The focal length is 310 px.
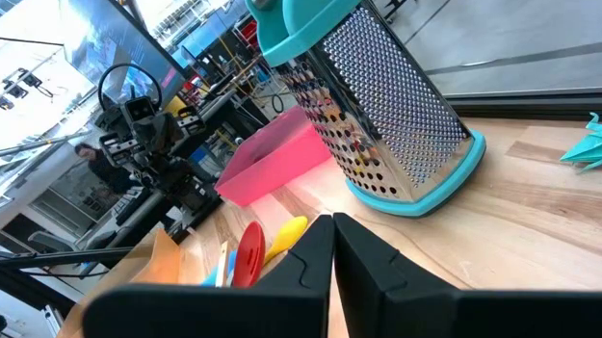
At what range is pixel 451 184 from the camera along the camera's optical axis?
27.8 cm

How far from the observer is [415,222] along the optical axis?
30.7cm

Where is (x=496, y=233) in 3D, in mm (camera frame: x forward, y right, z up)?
(244, 155, -51)

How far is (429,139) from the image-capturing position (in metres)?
0.276

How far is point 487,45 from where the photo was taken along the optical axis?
2.280 m

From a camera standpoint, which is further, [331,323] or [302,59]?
[331,323]

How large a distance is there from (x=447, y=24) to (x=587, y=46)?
1696mm

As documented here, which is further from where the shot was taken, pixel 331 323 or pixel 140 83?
pixel 140 83

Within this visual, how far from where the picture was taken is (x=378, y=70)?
0.255m

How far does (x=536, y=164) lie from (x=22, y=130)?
4.651 m

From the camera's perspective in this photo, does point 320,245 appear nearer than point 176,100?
Yes

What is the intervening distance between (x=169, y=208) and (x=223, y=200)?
40.5cm

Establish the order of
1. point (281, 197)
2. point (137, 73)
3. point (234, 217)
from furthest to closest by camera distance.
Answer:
point (137, 73), point (234, 217), point (281, 197)

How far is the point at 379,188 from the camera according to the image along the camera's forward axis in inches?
12.07

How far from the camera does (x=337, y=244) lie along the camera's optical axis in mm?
87

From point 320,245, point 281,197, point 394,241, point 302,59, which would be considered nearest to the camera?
point 320,245

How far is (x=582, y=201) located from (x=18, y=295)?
92.6 centimetres

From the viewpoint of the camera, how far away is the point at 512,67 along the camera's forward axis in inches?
74.52

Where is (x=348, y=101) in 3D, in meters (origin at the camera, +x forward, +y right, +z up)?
(0.255, 0.038, 0.055)

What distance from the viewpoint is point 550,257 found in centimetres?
20.7

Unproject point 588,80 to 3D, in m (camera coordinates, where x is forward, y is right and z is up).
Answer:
(1.439, 1.340, 0.414)

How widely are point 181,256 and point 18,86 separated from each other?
405.1 cm

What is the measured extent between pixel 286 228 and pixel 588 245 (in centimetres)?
32.4
